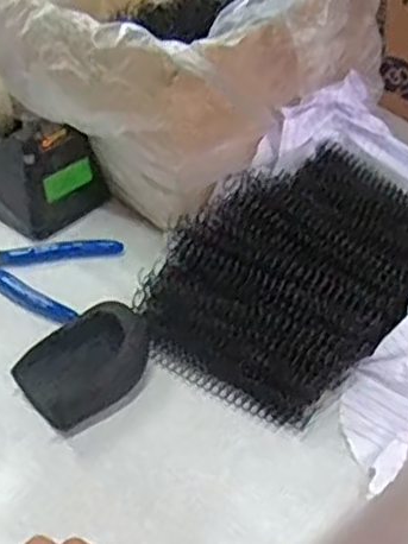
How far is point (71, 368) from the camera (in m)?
0.499
